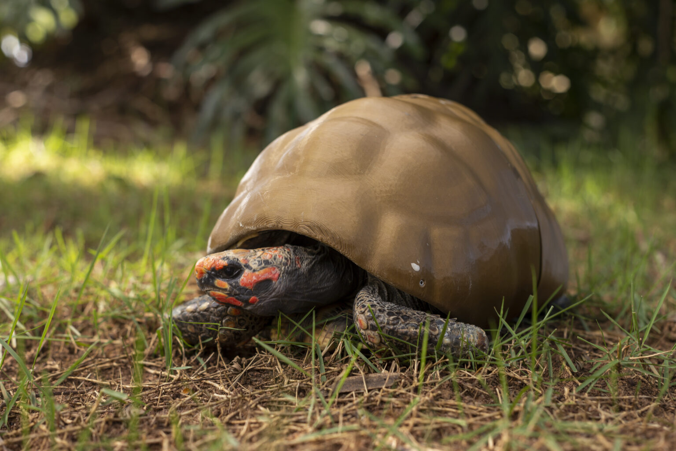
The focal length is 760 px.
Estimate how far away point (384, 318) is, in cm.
46.2
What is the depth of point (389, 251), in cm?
46.6
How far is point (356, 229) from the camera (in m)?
0.466
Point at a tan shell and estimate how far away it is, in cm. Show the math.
Pixel: (408, 203)
Edges: (257, 160), (565, 249)
Apparent size = √((565 − 257)² + (249 − 160)²) = 321 px
Actual size ≈ 21.0 cm
Distance = focal length × actual size ÷ apparent size = 760 × 21.0 ÷ 321 = 49.7 cm
